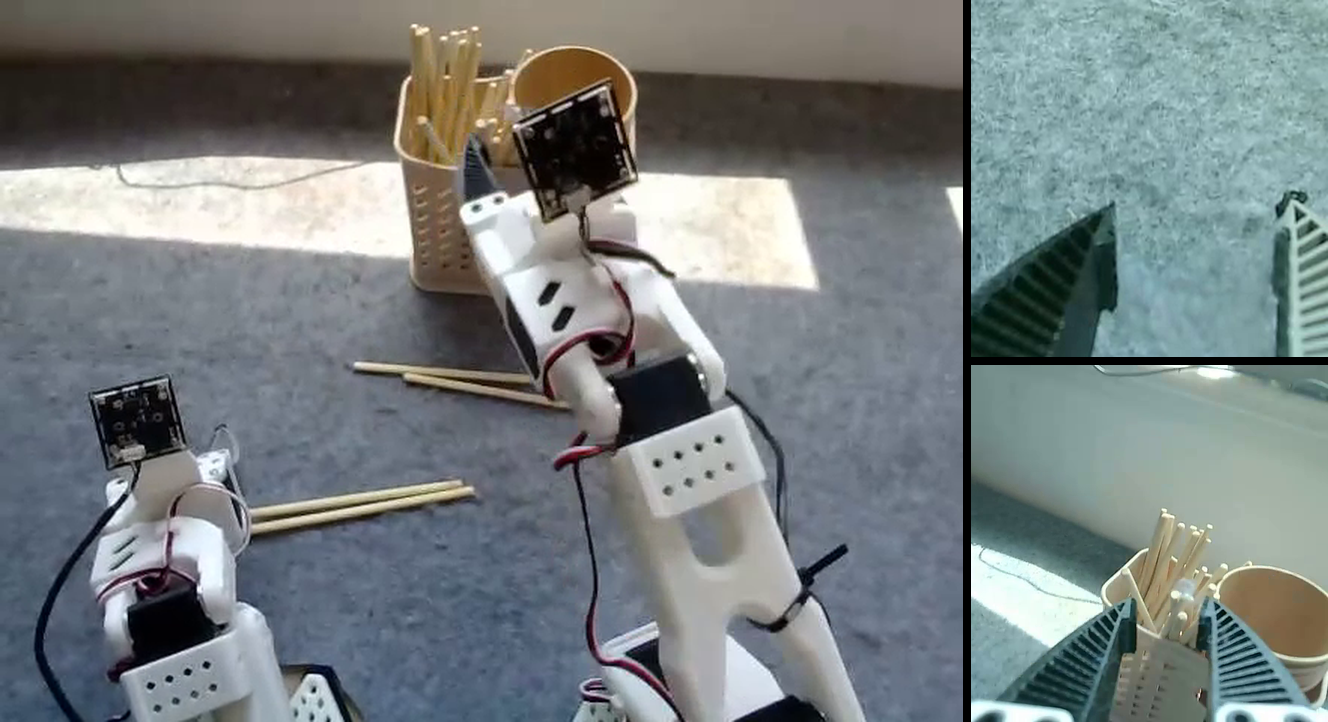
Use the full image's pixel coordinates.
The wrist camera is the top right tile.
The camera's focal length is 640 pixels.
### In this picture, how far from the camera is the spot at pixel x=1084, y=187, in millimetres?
about 180 millimetres

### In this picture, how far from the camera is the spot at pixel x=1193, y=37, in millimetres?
about 194 millimetres

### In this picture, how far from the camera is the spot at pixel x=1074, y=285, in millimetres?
about 110 millimetres

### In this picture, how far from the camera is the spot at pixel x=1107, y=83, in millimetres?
about 191 millimetres

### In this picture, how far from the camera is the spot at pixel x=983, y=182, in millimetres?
about 184 millimetres

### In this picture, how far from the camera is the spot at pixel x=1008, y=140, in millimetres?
about 188 millimetres

